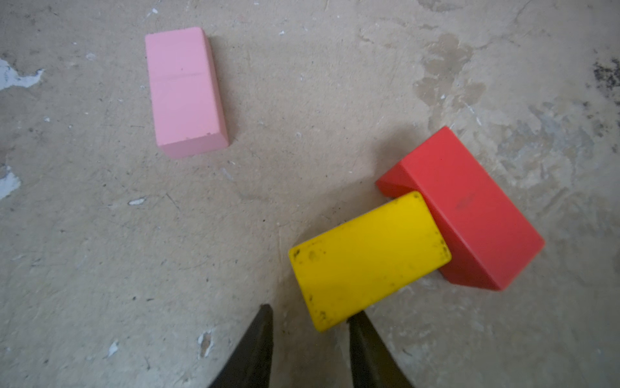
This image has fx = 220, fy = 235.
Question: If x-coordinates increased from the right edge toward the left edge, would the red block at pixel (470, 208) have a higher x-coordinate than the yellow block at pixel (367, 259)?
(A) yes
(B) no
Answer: (B)

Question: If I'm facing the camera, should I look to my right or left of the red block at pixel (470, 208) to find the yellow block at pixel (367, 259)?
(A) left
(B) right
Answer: (B)

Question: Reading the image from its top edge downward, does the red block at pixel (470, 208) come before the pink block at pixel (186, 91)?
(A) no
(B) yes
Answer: (A)

